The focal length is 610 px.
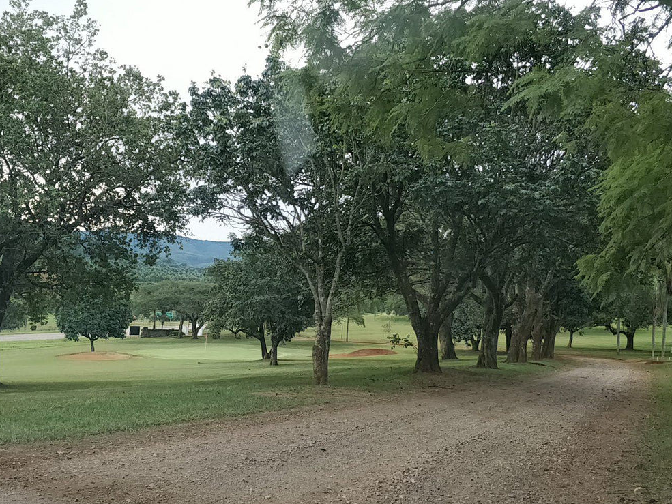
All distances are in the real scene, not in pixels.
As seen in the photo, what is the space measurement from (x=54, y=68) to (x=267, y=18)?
44.8ft

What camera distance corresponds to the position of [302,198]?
728 inches

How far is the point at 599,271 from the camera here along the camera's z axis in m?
10.8

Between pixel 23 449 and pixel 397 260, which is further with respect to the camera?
pixel 397 260

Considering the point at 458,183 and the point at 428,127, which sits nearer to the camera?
the point at 428,127

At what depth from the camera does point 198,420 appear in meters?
11.1

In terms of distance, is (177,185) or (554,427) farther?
(177,185)

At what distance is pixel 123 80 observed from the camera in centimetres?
2008

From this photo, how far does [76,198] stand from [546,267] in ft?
61.2

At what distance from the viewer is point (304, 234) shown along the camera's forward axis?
1910 cm

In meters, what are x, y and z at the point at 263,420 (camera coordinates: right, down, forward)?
(-1.36, 3.16, 11.49)

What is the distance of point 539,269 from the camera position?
29758 millimetres

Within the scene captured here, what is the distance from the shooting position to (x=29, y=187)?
16.8 m

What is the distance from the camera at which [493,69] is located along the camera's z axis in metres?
10.9

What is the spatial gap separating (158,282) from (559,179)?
69066 mm

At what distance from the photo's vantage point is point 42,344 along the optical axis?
210ft

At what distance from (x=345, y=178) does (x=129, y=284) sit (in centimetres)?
937

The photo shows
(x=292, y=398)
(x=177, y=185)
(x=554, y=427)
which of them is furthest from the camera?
(x=177, y=185)

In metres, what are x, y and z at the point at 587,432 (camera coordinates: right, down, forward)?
(4.50, 3.25, 11.56)

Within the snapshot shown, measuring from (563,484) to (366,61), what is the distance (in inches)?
216

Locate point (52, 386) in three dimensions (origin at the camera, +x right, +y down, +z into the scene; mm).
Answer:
(-9756, 4626, 20446)

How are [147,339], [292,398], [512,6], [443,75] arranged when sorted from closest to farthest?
[512,6], [443,75], [292,398], [147,339]

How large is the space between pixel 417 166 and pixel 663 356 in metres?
35.3
